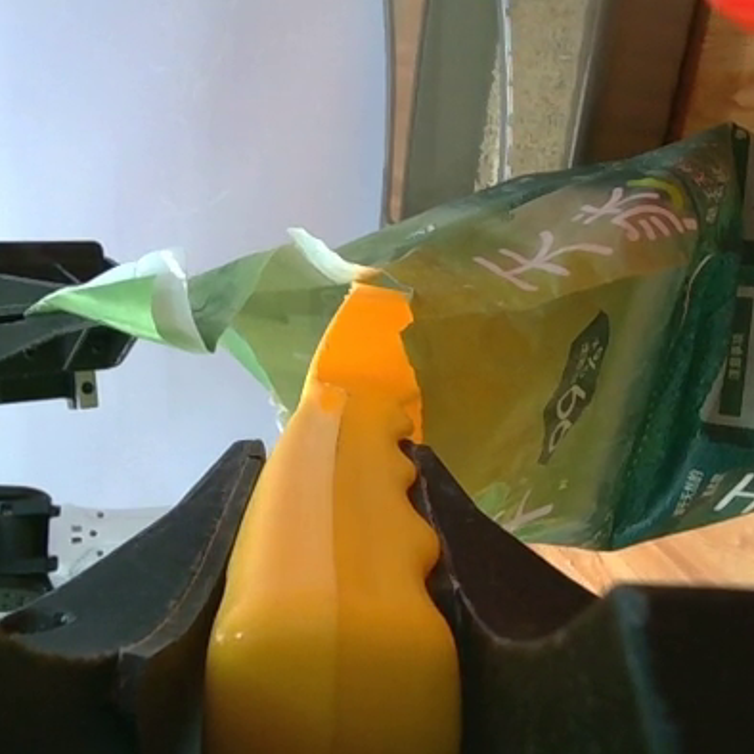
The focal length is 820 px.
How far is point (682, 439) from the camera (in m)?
0.263
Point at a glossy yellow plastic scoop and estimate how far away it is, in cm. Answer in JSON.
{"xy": [333, 676], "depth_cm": 7.1}
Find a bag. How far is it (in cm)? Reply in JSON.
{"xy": [710, 341], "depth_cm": 25.7}
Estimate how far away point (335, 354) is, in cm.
16.3
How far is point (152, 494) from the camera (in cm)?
105.4
